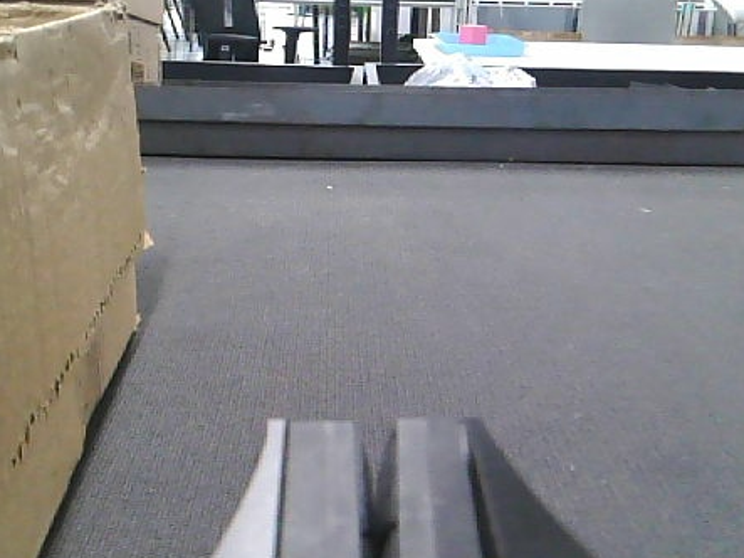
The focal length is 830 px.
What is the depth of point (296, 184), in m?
0.836
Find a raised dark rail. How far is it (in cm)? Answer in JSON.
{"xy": [508, 115], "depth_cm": 91.9}
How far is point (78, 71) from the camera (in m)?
0.372
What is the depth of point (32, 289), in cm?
31.0
